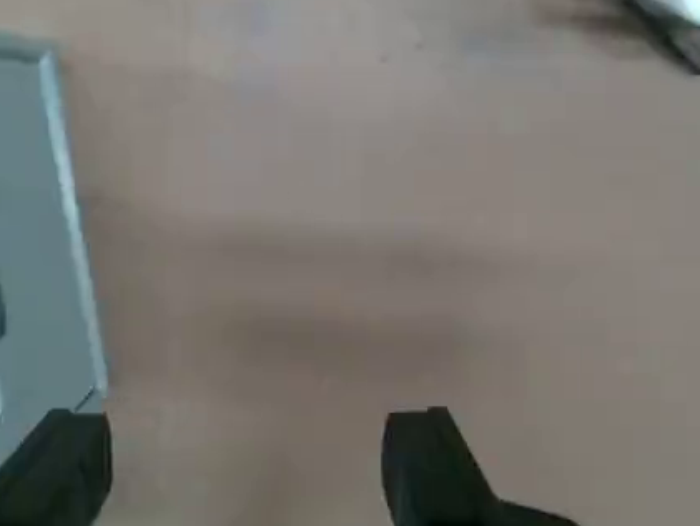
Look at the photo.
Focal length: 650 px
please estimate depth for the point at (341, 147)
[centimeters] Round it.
around 59 centimeters
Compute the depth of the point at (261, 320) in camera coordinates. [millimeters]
around 627 millimeters
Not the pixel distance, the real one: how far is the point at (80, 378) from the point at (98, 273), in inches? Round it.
around 4 inches
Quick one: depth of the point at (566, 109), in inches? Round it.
around 23 inches
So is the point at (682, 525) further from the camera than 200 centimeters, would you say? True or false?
false
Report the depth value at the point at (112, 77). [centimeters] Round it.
around 57 centimeters
